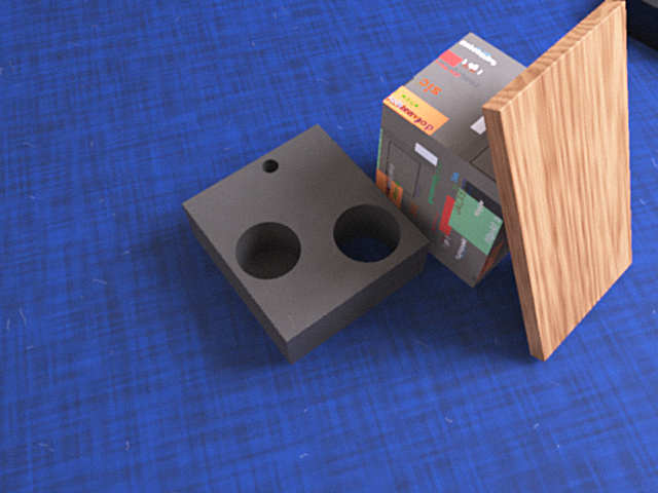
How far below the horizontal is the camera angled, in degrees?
About 61°
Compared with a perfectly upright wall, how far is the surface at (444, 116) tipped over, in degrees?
About 90°
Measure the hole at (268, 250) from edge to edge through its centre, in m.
About 0.043 m
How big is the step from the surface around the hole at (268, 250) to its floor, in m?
About 0.039 m
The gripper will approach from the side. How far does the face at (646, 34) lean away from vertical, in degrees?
About 0°
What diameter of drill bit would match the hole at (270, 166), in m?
About 0.012 m
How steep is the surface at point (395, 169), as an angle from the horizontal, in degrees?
About 90°
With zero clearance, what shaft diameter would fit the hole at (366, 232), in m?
About 0.044 m
